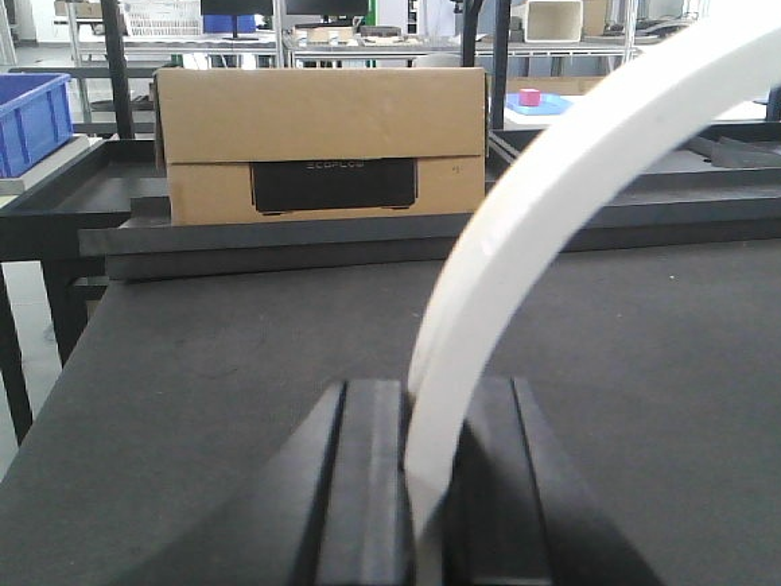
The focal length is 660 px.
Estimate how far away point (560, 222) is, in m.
0.081
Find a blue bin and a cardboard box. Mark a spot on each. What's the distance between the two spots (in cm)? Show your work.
Blue bin: pixel (30, 121), depth ≈ 145.3 cm
Cardboard box: pixel (317, 142), depth ≈ 93.0 cm
Gap across the image ≈ 71.1 cm
Depth gap = 145.3 − 93.0 = 52.3 cm
Total distance = √(gap across the image² + depth gap²) = √(71.1² + 52.3²) = 88.3 cm
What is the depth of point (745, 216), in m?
1.069
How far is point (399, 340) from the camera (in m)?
0.788
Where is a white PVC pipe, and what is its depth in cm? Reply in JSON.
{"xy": [501, 209], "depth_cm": 8.5}
